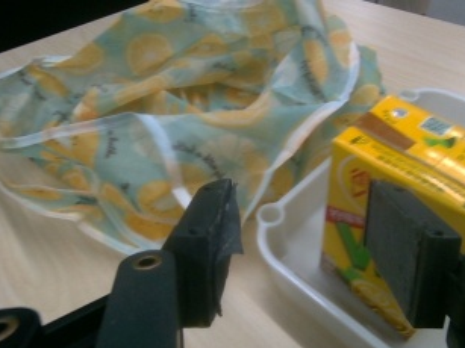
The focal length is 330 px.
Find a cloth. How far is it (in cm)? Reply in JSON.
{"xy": [214, 90], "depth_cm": 33.3}
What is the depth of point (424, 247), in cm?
7.1
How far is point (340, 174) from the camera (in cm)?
13.7
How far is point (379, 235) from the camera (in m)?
0.093
